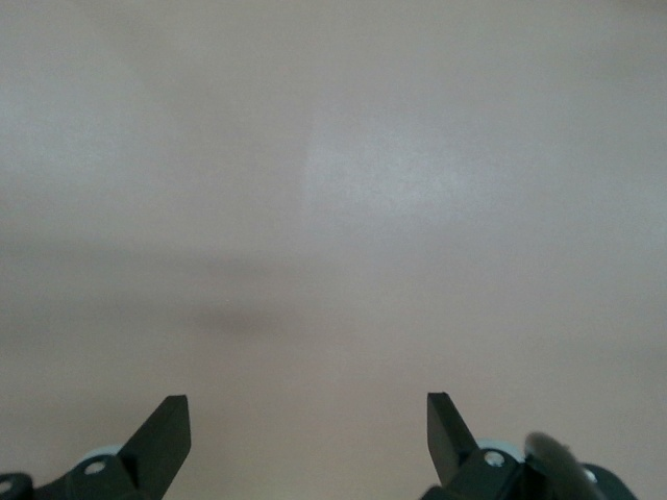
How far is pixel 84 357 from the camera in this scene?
0.610 metres

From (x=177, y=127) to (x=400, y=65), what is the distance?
13.33 inches

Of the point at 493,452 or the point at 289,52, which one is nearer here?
the point at 493,452

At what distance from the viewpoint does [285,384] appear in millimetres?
627

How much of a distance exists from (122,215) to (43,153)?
0.141 metres

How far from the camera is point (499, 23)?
58.8 centimetres

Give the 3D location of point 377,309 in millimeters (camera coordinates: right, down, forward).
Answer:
(64, 90, 622)

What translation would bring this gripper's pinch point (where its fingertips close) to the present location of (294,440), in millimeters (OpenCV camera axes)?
(-55, 239, 472)

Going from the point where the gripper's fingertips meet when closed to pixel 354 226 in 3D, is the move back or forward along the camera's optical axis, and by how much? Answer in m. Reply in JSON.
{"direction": "forward", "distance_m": 0.444}

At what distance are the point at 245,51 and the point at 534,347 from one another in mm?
631

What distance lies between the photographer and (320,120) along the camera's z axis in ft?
1.941

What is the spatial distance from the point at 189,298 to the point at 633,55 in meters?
0.759

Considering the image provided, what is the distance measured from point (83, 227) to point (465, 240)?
1.875ft

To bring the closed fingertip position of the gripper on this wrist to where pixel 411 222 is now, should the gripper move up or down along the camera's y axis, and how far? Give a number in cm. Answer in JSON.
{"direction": "up", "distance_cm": 10.4}

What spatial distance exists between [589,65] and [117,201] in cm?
73.1

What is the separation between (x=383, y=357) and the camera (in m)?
0.629

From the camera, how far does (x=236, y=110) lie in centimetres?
58.6

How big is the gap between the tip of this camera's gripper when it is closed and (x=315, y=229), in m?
0.452

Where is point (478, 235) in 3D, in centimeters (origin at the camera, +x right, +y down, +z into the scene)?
(21.9, -2.4, 61.7)

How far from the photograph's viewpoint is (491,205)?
61.4cm

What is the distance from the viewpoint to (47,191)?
0.585 metres

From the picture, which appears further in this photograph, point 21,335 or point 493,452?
point 21,335

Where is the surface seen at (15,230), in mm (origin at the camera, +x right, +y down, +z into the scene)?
(-472, -31, 588)

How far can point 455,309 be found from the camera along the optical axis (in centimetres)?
62.7
